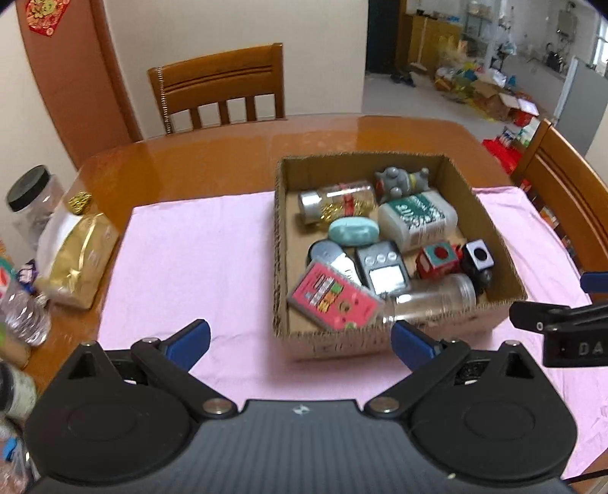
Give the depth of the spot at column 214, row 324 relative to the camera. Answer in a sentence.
Looking through the camera, the spot at column 214, row 324 is about 30.3 centimetres away.
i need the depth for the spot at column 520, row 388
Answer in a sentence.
In this image, the depth of the spot at column 520, row 388 is roughly 5.3 centimetres.
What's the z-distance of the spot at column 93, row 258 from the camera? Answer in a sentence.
The distance from the camera to the spot at column 93, row 258 is 32.1 centimetres.
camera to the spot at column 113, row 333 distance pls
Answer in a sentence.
From where the picture was taken, the spot at column 113, row 333 is about 29.3 centimetres away.
